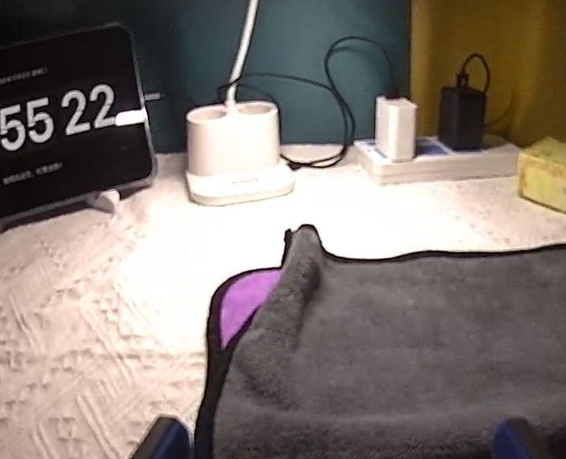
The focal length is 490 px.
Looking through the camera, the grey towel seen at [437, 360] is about 0.253 meters away.
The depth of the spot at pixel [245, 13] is 0.479 meters.
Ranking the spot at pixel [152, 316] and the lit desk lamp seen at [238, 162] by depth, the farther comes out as the lit desk lamp seen at [238, 162].
